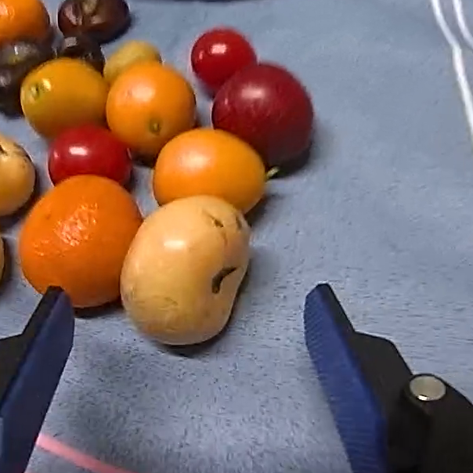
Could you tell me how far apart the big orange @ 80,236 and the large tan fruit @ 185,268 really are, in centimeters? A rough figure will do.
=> 4 cm
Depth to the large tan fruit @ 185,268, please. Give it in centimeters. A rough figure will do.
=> 13 cm
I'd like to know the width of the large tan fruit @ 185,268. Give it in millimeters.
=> 35 mm
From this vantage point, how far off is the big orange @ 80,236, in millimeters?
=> 146 mm
